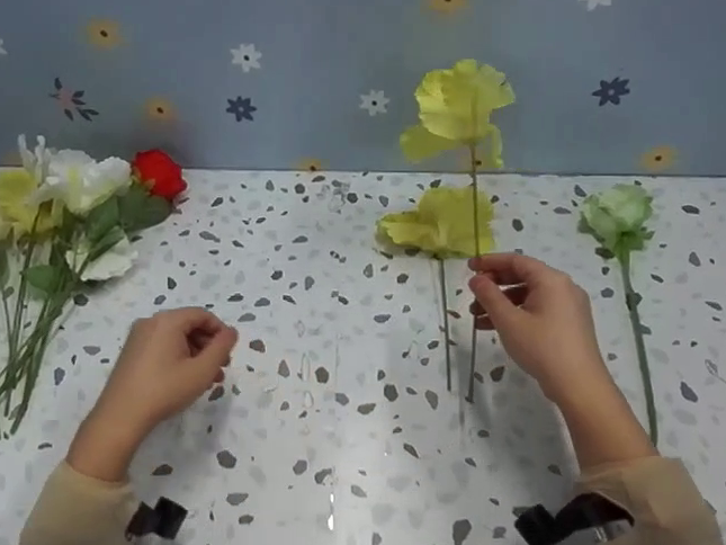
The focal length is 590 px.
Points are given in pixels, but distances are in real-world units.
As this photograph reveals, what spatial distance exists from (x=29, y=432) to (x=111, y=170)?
11.97 inches

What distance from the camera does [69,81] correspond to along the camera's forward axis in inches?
26.88

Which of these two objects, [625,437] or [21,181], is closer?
[625,437]

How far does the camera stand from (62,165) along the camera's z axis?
0.637 m

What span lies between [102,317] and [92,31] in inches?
13.11

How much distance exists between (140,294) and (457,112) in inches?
15.84

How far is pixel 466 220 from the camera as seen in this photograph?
724 millimetres

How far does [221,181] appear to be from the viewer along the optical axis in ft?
2.571

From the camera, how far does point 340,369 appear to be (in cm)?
62.9

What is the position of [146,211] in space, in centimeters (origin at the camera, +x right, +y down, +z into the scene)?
(-26.9, -7.7, 70.5)

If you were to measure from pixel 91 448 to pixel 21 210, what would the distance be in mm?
410

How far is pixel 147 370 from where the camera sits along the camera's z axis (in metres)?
0.447

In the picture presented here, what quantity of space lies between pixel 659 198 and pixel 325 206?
40.9 centimetres

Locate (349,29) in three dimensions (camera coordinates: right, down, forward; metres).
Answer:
(-0.016, -0.267, 0.650)

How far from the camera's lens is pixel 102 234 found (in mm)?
657

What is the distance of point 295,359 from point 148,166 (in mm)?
309

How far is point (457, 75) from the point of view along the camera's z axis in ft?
1.807

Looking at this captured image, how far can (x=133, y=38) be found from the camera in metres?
0.646

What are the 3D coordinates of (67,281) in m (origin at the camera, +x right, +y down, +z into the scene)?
(-0.346, 0.012, 0.652)
